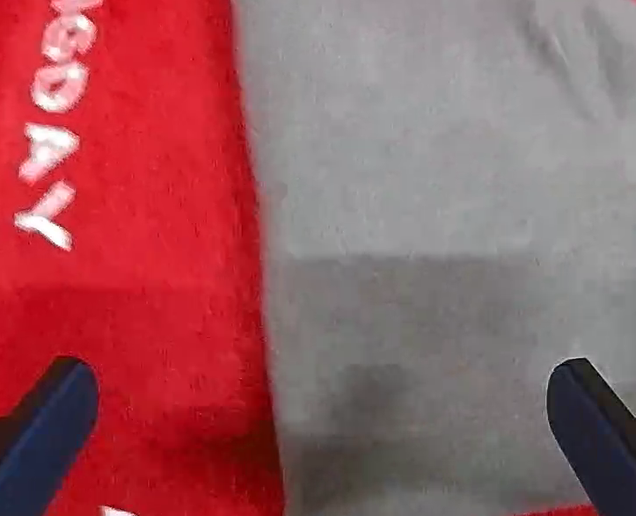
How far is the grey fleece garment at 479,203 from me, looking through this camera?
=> 0.204 m.
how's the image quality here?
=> It's a bit soft and blurry, with shadows over the lower part.
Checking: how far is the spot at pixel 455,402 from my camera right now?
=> 0.203 m.
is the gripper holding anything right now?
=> No, the fingers are wide apart with nothing gripped between them.
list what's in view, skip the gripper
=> red fabric with white letters, grey fabric
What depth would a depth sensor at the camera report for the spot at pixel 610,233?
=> 0.204 m.
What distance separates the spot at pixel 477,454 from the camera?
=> 0.203 m.
